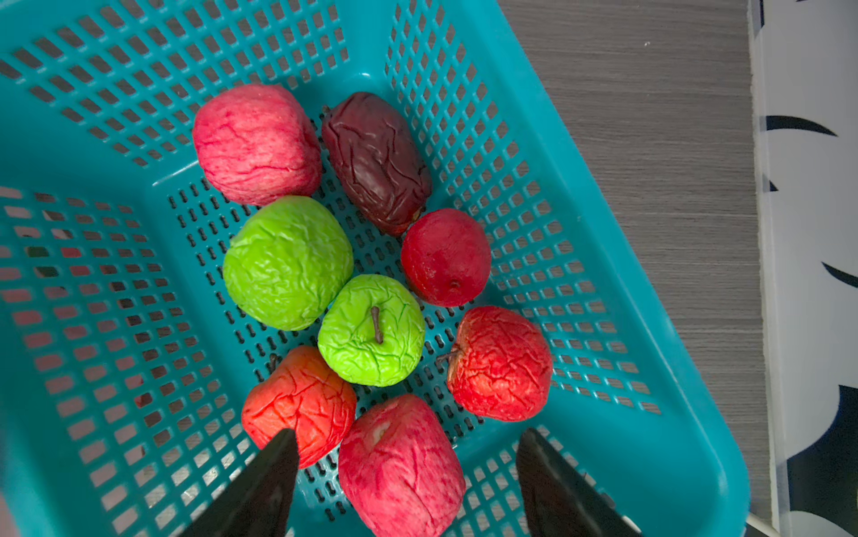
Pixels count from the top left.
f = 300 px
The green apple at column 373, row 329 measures 5.6 centimetres across.
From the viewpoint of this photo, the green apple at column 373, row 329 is 15.9 centimetres away.
